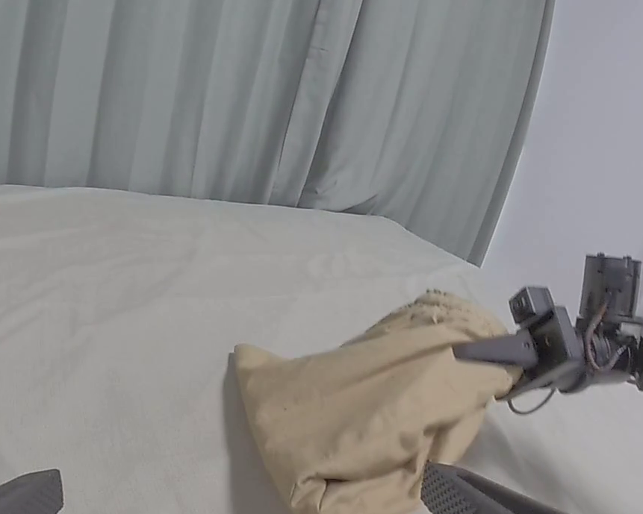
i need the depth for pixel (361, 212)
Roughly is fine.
Looks like 163 centimeters.

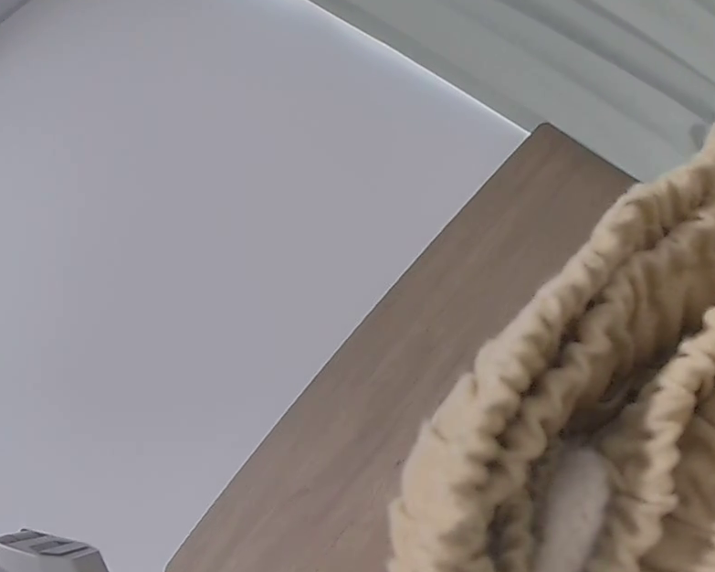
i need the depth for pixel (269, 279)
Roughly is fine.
Looks like 120 centimeters.

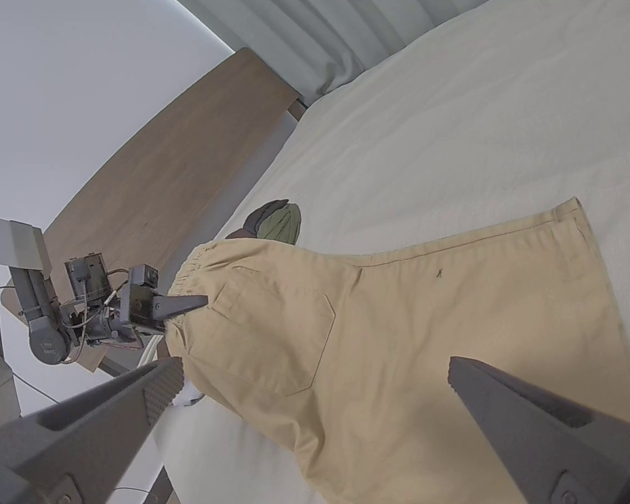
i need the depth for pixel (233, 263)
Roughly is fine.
Looks like 36 centimeters.

